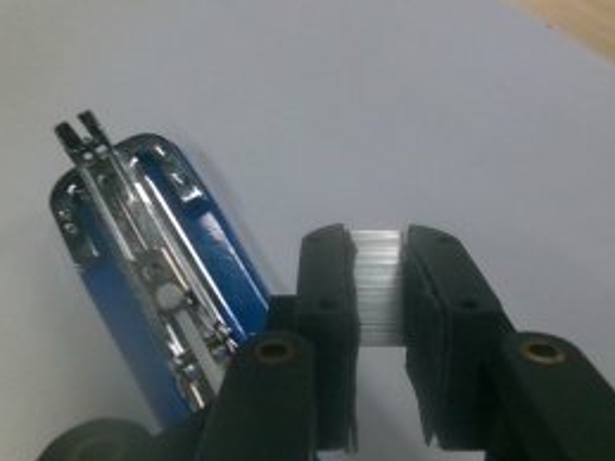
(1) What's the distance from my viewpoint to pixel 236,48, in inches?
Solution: 10.3in.
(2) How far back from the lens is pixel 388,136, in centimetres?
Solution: 21.8cm, roughly.
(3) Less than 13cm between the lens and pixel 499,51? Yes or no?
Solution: No.
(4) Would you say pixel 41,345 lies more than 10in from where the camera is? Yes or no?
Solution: No.
